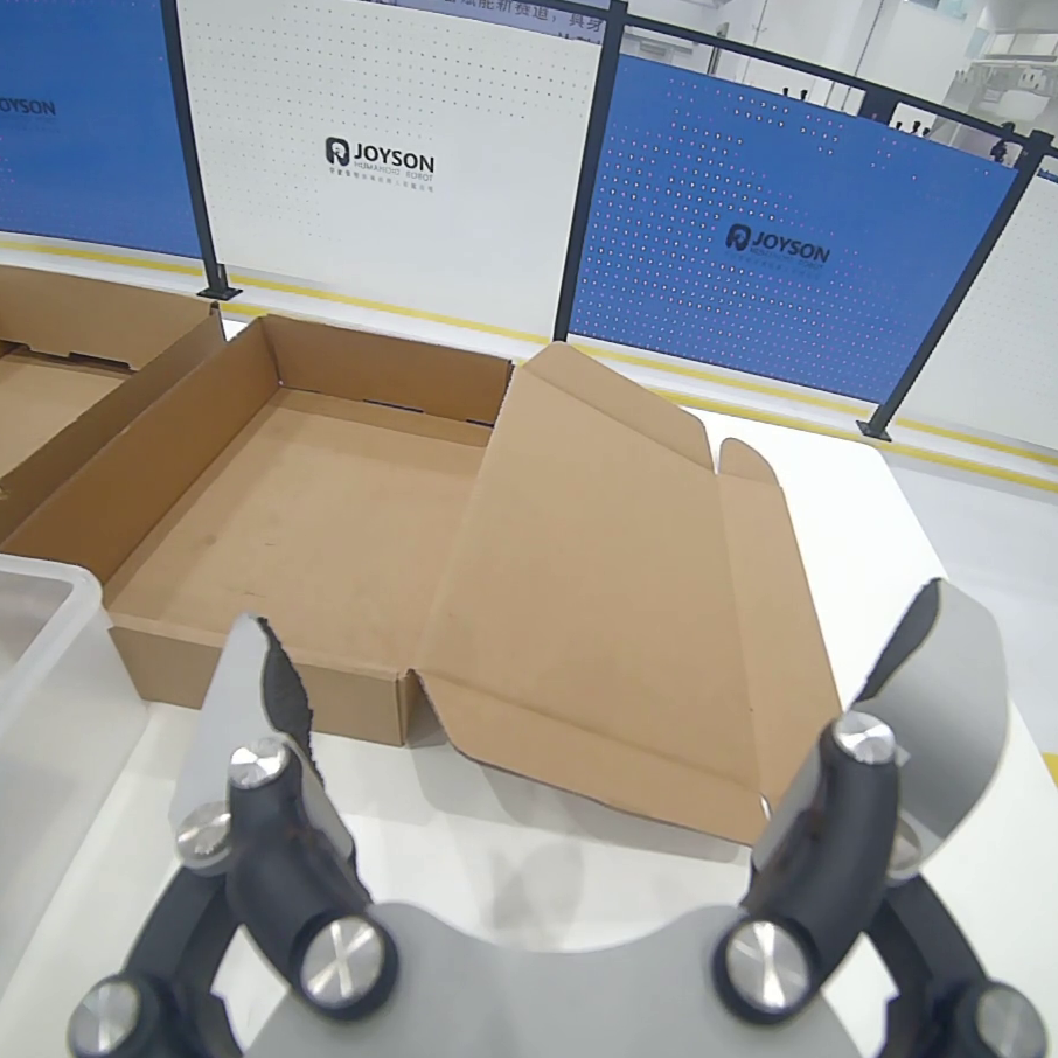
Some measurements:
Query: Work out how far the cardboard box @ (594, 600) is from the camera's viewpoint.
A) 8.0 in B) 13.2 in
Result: B
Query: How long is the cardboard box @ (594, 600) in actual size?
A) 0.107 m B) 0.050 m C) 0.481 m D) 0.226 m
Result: C
